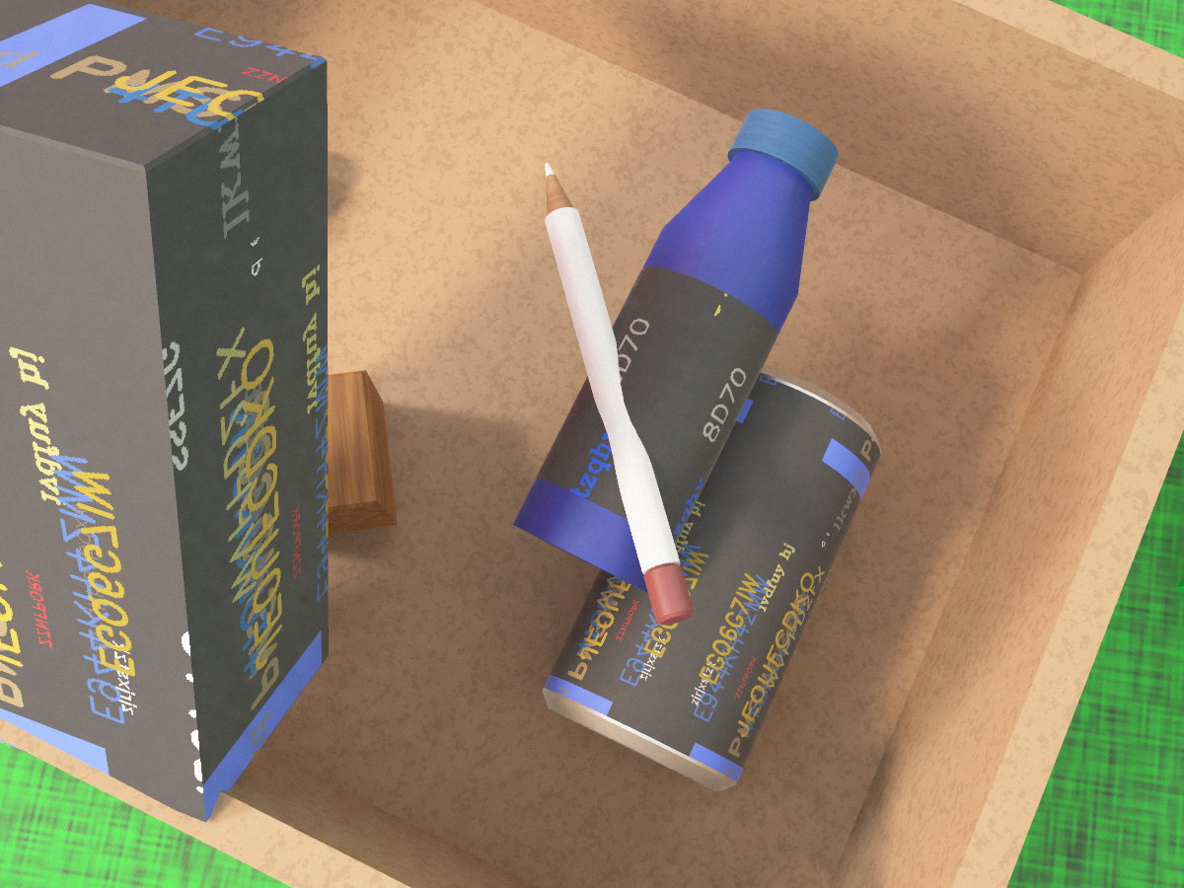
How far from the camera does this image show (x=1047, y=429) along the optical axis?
41.9cm

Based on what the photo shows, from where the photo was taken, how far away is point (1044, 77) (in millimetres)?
375

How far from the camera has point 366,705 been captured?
1.413 feet

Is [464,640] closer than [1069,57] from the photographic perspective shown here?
No

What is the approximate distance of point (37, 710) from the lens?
1.006 feet

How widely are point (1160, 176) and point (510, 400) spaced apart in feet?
0.726

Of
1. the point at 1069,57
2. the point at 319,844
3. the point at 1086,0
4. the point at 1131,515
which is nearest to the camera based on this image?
the point at 319,844

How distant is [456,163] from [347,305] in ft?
0.218

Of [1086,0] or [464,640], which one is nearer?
[464,640]

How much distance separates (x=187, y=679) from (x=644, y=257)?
0.246 m

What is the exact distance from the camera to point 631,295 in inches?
14.56

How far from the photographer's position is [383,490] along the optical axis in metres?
0.414

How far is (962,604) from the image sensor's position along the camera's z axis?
0.422 m

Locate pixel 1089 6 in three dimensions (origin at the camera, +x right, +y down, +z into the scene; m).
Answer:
(0.192, -0.169, 0.496)

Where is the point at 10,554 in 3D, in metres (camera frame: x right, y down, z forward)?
(-0.125, 0.024, 0.276)

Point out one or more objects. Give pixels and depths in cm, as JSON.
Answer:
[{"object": "pen", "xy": [614, 409], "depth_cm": 35.3}]

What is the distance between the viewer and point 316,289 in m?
0.281

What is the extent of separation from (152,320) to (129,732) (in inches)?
4.67
